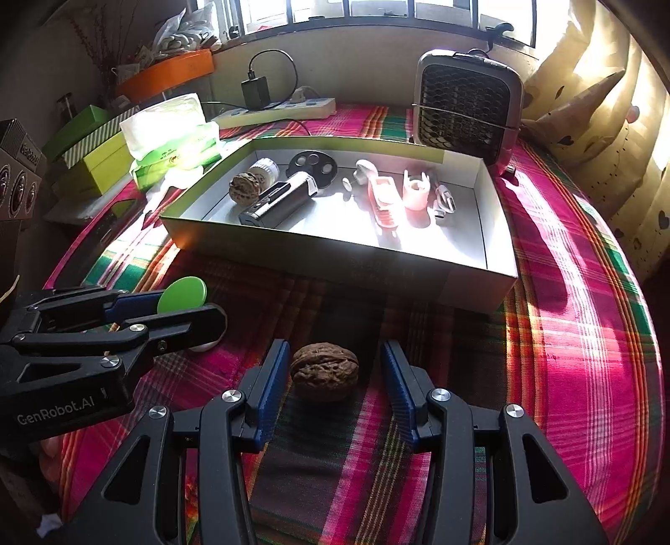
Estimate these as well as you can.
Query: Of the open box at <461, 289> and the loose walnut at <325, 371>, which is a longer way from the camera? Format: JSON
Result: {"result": "open box"}
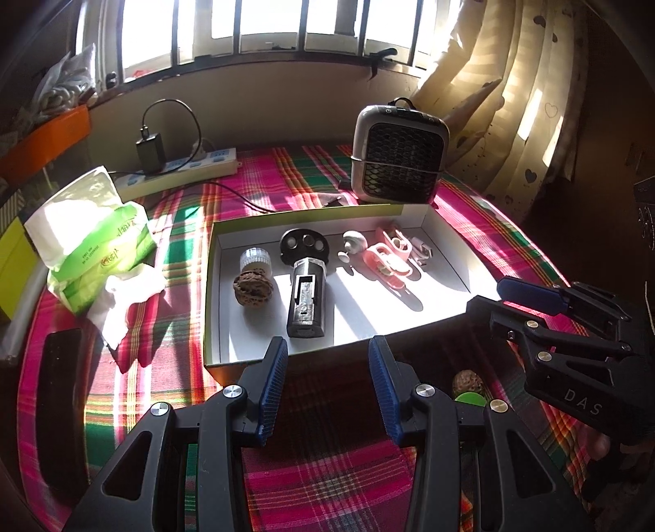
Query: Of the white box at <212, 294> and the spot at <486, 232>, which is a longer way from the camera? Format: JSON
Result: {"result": "spot at <486, 232>"}
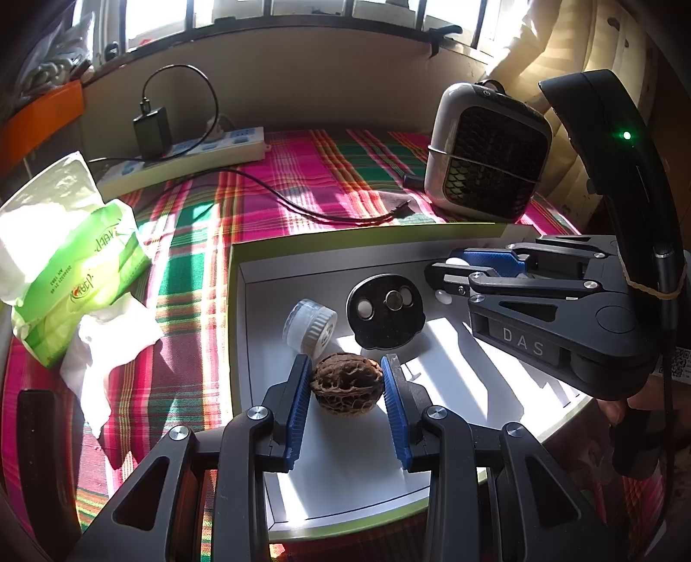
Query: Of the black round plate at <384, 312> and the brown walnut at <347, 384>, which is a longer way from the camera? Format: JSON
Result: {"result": "black round plate"}
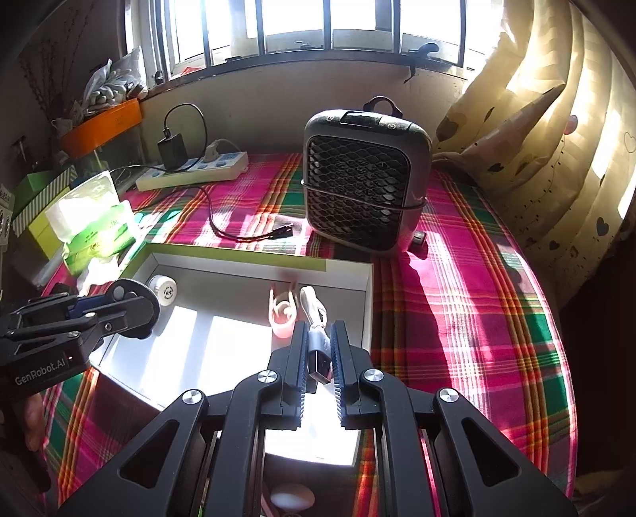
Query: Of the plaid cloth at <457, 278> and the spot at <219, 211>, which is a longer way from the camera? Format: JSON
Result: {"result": "spot at <219, 211>"}
